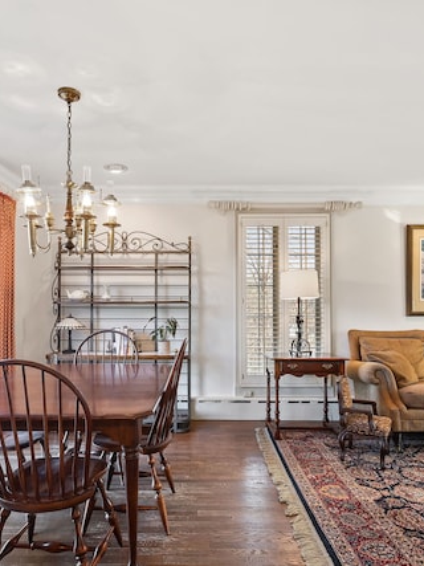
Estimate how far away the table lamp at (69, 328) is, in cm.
407.6
